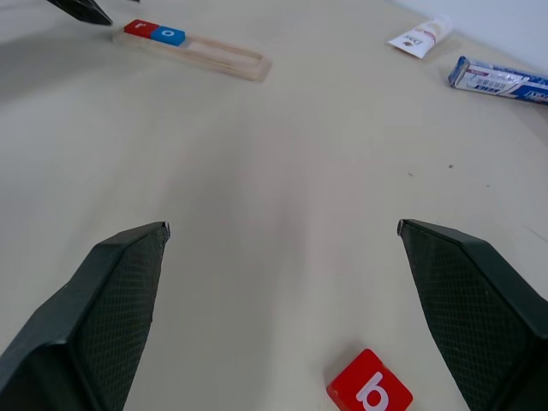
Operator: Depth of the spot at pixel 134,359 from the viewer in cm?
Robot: Looks like 7.5 cm.
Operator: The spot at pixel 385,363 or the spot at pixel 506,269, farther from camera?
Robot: It would be the spot at pixel 385,363.
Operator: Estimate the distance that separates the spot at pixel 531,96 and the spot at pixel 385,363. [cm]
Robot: approx 47.8 cm
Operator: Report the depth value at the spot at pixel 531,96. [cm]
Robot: Somewhere near 46.7 cm.
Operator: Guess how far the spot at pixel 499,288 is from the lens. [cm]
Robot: It's 6.2 cm away.
